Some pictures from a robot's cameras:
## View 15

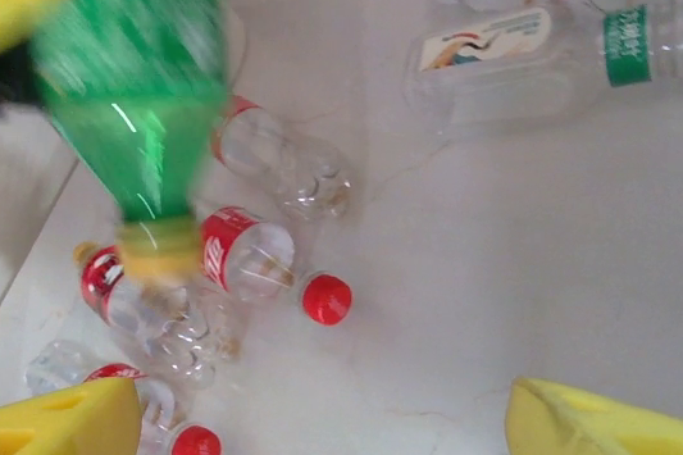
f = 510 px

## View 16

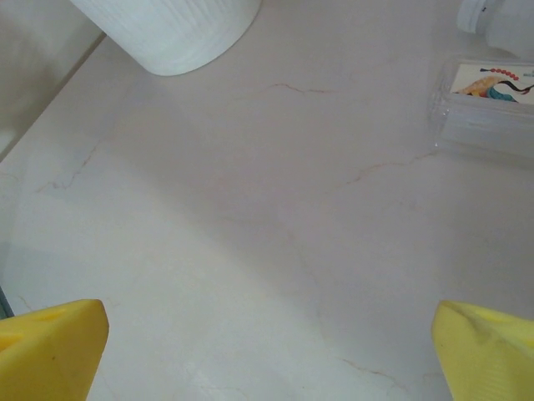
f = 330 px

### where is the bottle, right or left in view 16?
right

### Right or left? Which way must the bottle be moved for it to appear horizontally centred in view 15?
right

